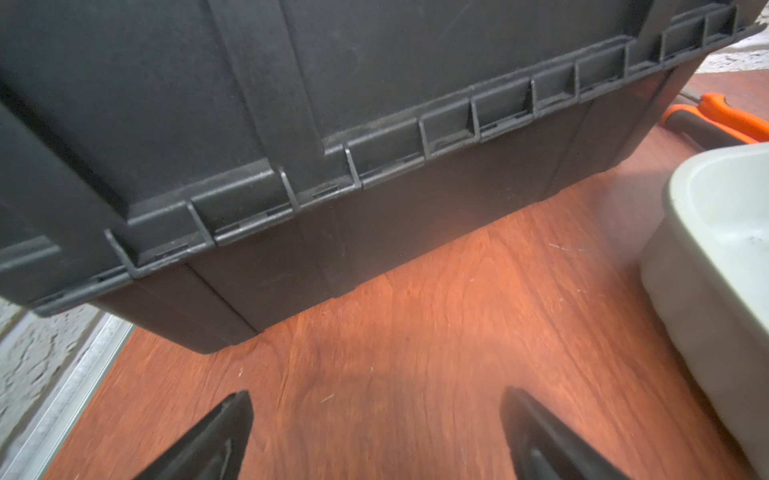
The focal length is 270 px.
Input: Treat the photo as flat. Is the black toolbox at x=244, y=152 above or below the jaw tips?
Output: above
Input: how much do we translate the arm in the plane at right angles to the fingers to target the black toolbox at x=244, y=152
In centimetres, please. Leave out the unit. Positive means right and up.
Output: [-5, 7]
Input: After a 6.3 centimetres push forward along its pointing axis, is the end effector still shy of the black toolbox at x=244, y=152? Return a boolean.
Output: false
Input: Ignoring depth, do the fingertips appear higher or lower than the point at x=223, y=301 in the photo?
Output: lower
